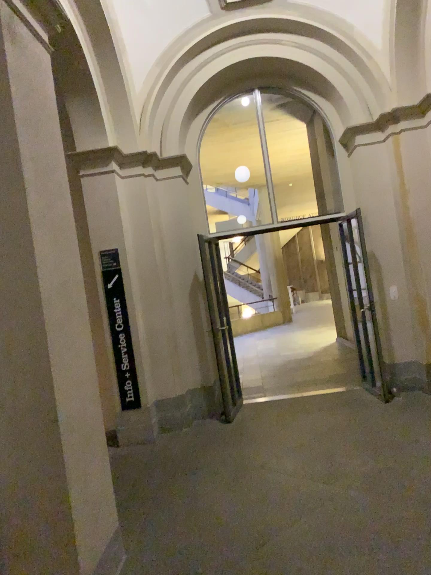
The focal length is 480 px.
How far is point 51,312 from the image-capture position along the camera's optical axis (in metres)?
2.07

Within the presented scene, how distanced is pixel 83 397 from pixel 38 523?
55 centimetres

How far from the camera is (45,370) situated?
2.00 metres

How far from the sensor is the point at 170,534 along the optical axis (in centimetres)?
296

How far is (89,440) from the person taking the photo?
226 cm

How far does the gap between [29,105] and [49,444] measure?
5.03ft

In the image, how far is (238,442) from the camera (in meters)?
4.55

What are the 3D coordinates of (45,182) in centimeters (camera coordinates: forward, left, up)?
(225, 80, 47)

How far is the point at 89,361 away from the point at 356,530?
5.86 feet

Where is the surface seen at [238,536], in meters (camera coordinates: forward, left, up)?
(2.83, -0.14, -1.51)

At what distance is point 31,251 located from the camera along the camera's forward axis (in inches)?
80.0

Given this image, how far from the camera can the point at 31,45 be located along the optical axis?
2336mm

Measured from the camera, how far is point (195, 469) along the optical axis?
158 inches

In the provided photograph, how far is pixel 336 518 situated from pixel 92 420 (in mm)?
1633

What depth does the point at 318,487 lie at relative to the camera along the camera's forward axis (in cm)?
333

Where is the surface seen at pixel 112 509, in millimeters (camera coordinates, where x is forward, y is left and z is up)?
(2465, 528, -1181)
